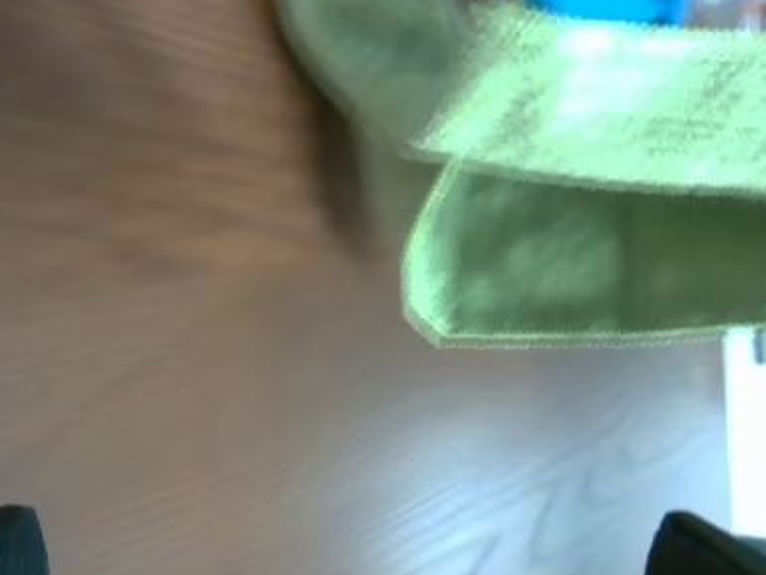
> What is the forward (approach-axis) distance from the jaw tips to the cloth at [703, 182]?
10.4 cm
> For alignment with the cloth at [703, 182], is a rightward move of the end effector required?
yes
